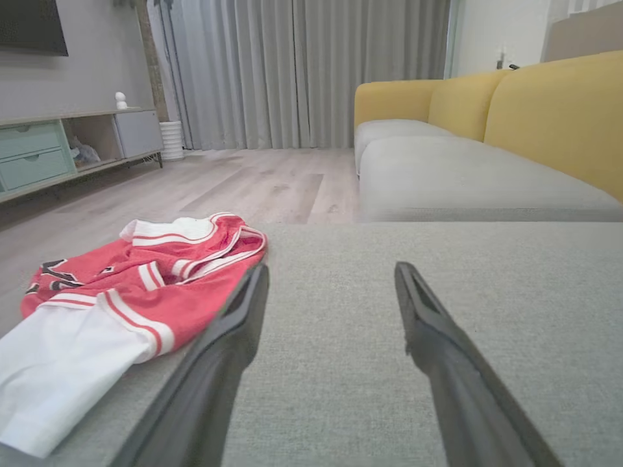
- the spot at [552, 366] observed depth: 19.9 centimetres
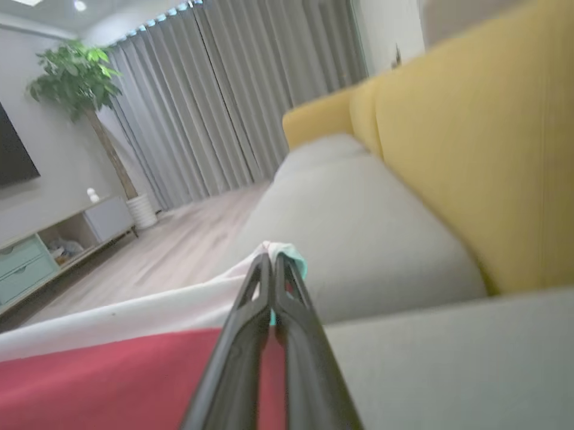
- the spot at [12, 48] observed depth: 252.2 centimetres
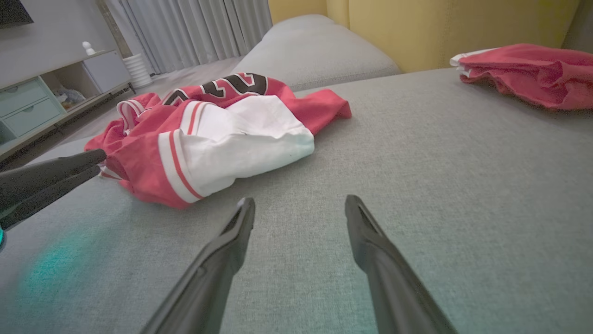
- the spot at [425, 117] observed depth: 25.3 centimetres
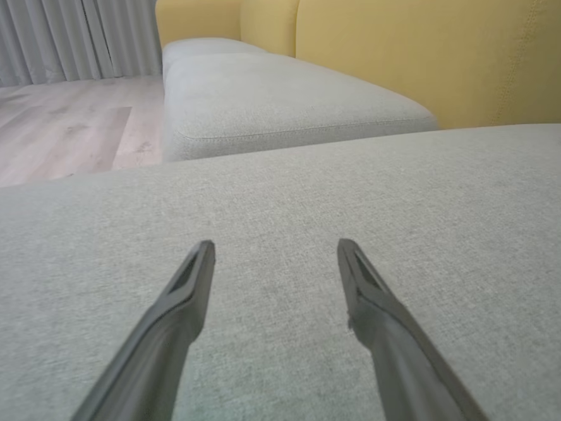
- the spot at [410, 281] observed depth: 16.0 centimetres
